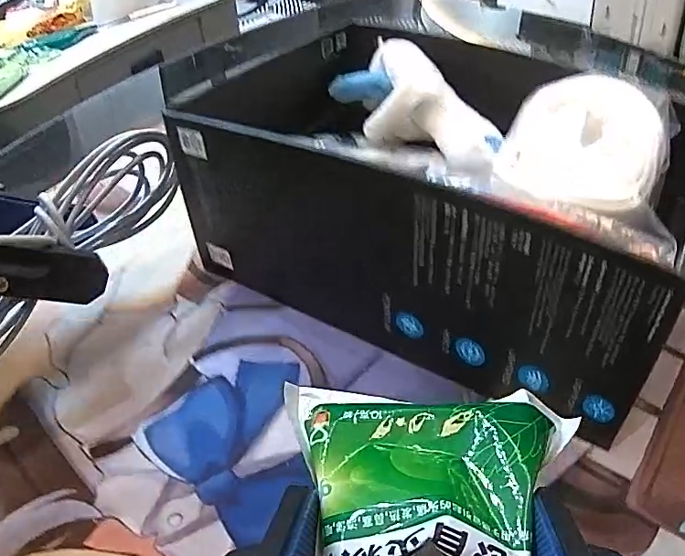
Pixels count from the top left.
does the spot at column 232, row 502 sit further than 14 in away from the lens
=> no
depth from camera for the spot at column 552, row 298
No need to be exact. Tell me briefly.
=> Approximately 5 in.
In this photo, does the spot at column 199, row 532 lie less than 12 in from the point the shot was taken from?
=> yes
Of the spot at column 499, row 283 and the spot at column 82, row 236, which is a longer way from the camera? Answer in a sentence.
=> The spot at column 82, row 236 lies farther out.
Give me the depth of the spot at column 360, row 516. No need to be exact. Answer in a sentence.
=> I'd estimate 4 in.
